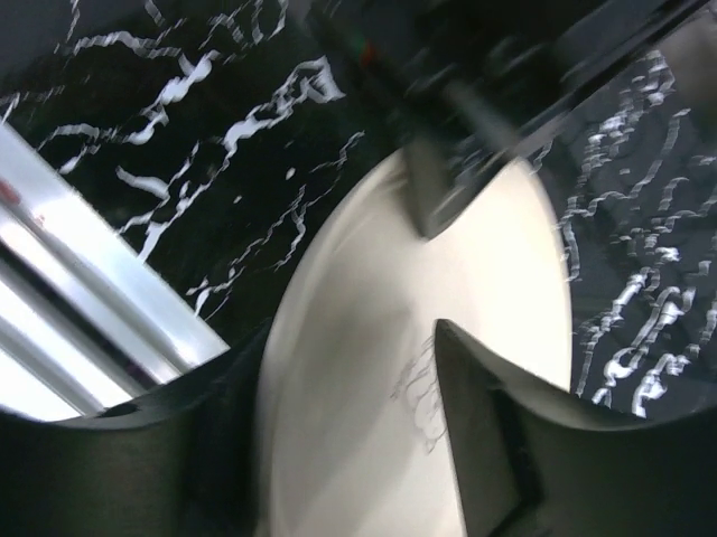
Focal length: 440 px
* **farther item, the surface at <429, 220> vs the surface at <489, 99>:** surface at <429, 220>
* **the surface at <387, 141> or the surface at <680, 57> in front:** surface at <387, 141>
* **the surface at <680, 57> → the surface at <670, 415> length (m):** 0.29
